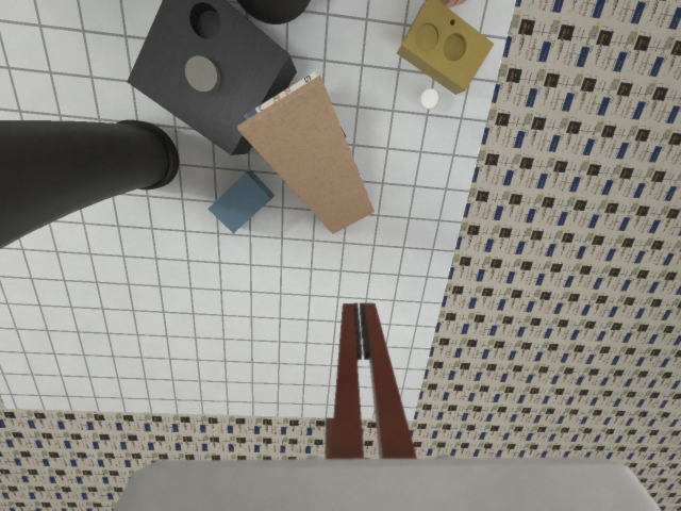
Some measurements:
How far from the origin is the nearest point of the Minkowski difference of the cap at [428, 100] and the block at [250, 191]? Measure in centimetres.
roughly 24 centimeters
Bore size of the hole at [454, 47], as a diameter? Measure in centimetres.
roughly 3 centimeters
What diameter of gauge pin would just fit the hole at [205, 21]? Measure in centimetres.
roughly 3 centimeters
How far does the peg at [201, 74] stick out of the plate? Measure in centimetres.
roughly 1 centimeter
